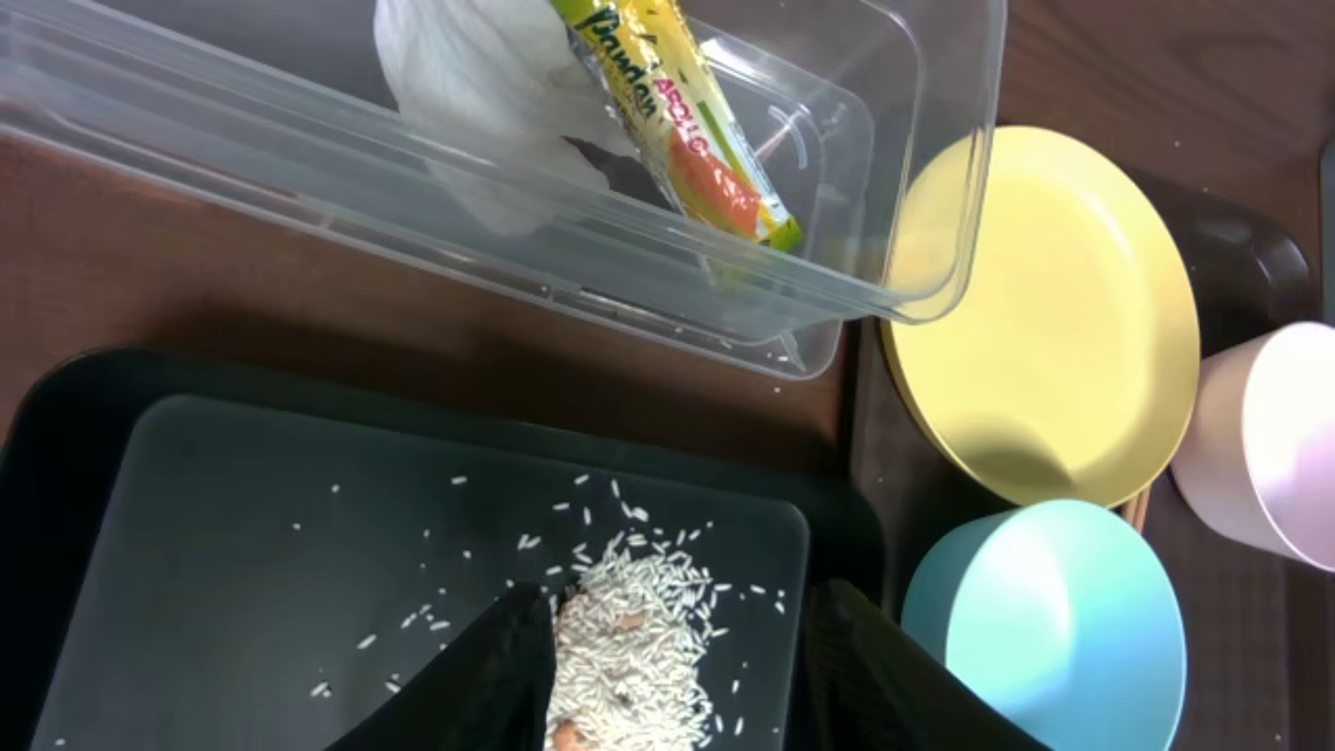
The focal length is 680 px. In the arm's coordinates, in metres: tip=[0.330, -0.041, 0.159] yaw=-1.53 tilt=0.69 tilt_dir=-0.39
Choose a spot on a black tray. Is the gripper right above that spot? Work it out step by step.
Black tray: at (178, 455)
Going straight down, the gripper lands at: (521, 535)
Error right in the image: about -0.112 m
Error up in the image: about 0.027 m
Image right, in the arm's axes = (cos(yaw), sin(yaw)) = (cos(-1.53), sin(-1.53)) = (0.041, -0.999)
Image up, in the arm's axes = (-sin(yaw), cos(yaw)) = (0.999, 0.041)
Move = error right * image right + error up * image up = -0.112 * (0.041, -0.999) + 0.027 * (0.999, 0.041) = (0.022, 0.113) m
New position = tip + move = (0.330, -0.041) + (0.022, 0.113) = (0.352, 0.072) m
Length of the move = sqrt(0.022^2 + 0.113^2) = 0.115 m
Lined up (within 0.02 m)? 0.115 >= 0.02, so no
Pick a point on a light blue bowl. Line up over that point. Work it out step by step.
Light blue bowl: at (1039, 606)
Going straight down, the gripper lands at: (521, 535)
Error right in the image: about 0.234 m
Error up in the image: about -0.036 m
Image right, in the arm's axes = (cos(yaw), sin(yaw)) = (cos(-1.53), sin(-1.53)) = (0.041, -0.999)
Image up, in the arm's axes = (-sin(yaw), cos(yaw)) = (0.999, 0.041)
Move = error right * image right + error up * image up = 0.234 * (0.041, -0.999) + (-0.036) * (0.999, 0.041) = (-0.026, -0.235) m
New position = tip + move = (0.330, -0.041) + (-0.026, -0.235) = (0.304, -0.276) m
Length of the move = sqrt((-0.026)^2 + (-0.235)^2) = 0.236 m
Lined up before the move (within 0.02 m)? 0.236 >= 0.02, so no
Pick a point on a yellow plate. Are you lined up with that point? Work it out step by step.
Yellow plate: at (1046, 378)
Going straight down, the gripper lands at: (521, 535)
Error right in the image: about 0.249 m
Error up in the image: about 0.071 m
Image right, in the arm's axes = (cos(yaw), sin(yaw)) = (cos(-1.53), sin(-1.53)) = (0.041, -0.999)
Image up, in the arm's axes = (-sin(yaw), cos(yaw)) = (0.999, 0.041)
Move = error right * image right + error up * image up = 0.249 * (0.041, -0.999) + 0.071 * (0.999, 0.041) = (0.081, -0.246) m
New position = tip + move = (0.330, -0.041) + (0.081, -0.246) = (0.411, -0.287) m
Length of the move = sqrt(0.081^2 + (-0.246)^2) = 0.259 m
Lined up (within 0.02 m)? 0.259 >= 0.02, so no
